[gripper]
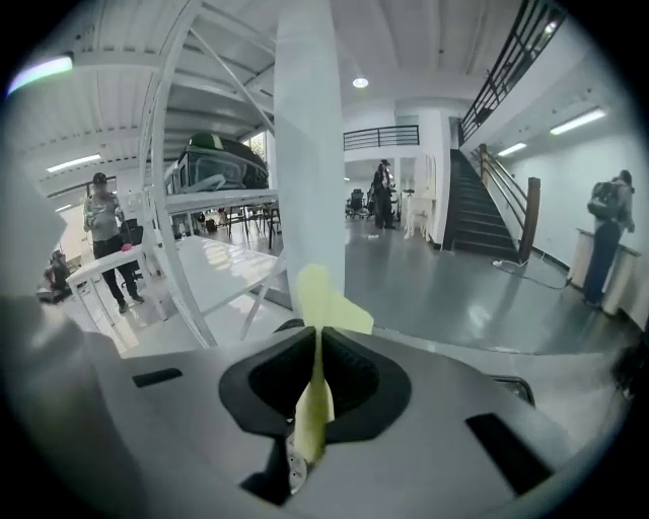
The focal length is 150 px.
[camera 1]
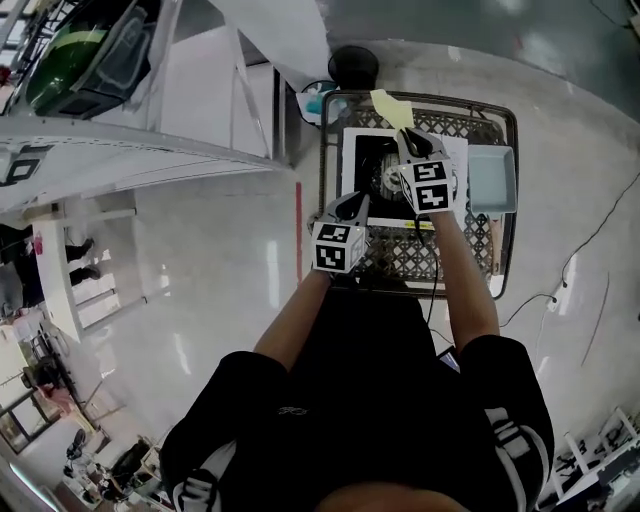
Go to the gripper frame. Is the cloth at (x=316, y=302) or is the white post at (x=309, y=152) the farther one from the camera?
white post
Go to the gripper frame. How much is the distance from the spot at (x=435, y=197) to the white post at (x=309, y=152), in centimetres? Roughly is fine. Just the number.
255
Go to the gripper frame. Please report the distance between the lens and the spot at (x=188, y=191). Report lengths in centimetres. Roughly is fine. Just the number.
38
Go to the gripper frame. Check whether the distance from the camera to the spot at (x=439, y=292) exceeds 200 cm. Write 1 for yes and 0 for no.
0
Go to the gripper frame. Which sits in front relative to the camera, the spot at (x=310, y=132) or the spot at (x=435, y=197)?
spot at (x=310, y=132)
